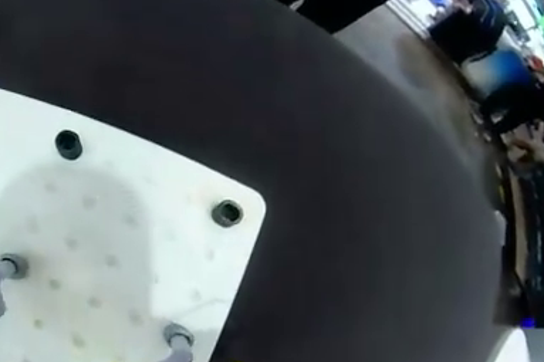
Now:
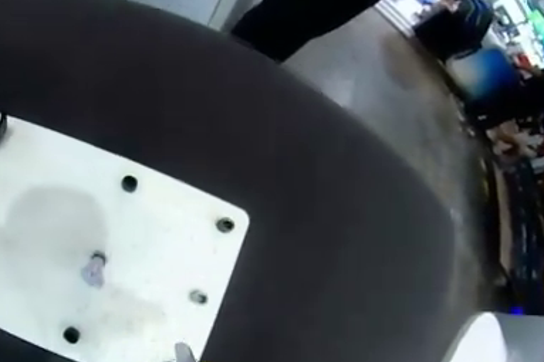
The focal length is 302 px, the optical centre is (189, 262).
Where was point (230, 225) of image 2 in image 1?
[236, 213]
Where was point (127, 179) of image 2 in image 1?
[63, 138]
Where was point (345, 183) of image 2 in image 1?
[395, 166]
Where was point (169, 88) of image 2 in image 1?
[149, 24]
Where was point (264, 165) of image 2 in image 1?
[289, 128]
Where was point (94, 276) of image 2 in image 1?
out of view
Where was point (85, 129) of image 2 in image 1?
[24, 77]
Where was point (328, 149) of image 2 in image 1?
[372, 119]
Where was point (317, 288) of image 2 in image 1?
[362, 315]
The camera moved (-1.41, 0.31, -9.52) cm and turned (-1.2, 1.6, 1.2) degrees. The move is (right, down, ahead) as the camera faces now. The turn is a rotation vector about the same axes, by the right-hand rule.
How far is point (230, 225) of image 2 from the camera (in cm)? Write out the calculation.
In image 1: (236, 213)
Lens distortion: small
Without the rotation = (236, 213) rotated by (1.2, -1.6, -1.2) degrees = (226, 206)
Shift in y = 206 - 225 = -19 px
Pixels from centre = 206 - 262 = -56 px
Depth = (focal length × move down - pixels from centre × move ahead) / shift = (302 × 0.31 - (-56) × (-9.52)) / (-19) = (93.62 - 533.12) / (-19) = -439.5 / (-19) = 23.1 cm
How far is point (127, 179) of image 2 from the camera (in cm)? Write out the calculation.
In image 1: (63, 138)
Lens distortion: too large to triangulate
Depth by eye ≈ 21.2 cm
